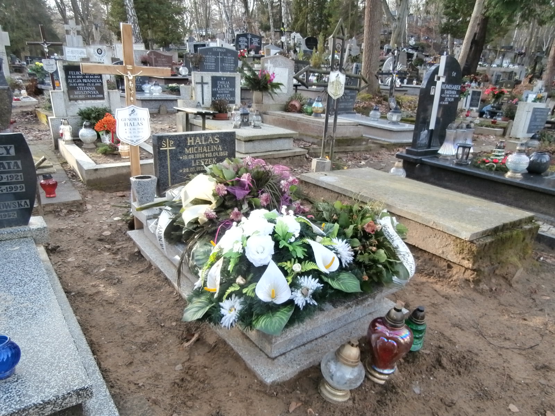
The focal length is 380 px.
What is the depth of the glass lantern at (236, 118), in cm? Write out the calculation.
Opposite edges: (236, 104), (236, 128)
Real span ~ 32.7 cm
Span in the image = 128 - 104 = 24 px
Depth = focal length * real span / span in the image = 380 * 32.7 / 24 = 517.8 cm
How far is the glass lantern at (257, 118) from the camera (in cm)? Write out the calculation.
Opposite edges: (257, 110), (255, 128)
Real span ~ 26.2 cm
Span in the image = sqrt((257 - 255)**2 + (128 - 110)**2) = 18 px
Depth = focal length * real span / span in the image = 380 * 26.2 / 18 = 553.1 cm
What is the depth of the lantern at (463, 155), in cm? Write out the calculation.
Opposite edges: (464, 143), (461, 165)
Real span ~ 22.5 cm
Span in the image = sqrt((464 - 461)**2 + (165 - 143)**2) = 22 px
Depth = focal length * real span / span in the image = 380 * 22.5 / 22 = 388.6 cm
